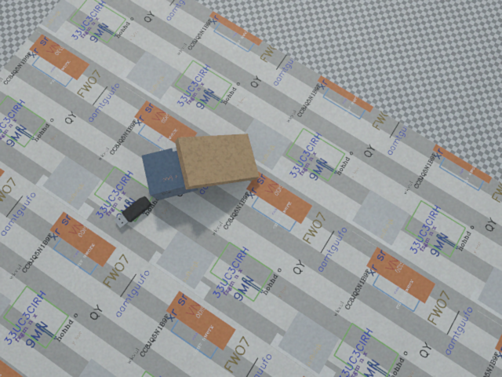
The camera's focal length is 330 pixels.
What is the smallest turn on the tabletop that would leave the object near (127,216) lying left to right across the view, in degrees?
40°

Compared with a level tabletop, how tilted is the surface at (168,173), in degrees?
0°

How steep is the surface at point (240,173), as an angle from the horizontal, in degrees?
30°

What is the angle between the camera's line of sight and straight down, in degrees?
10°

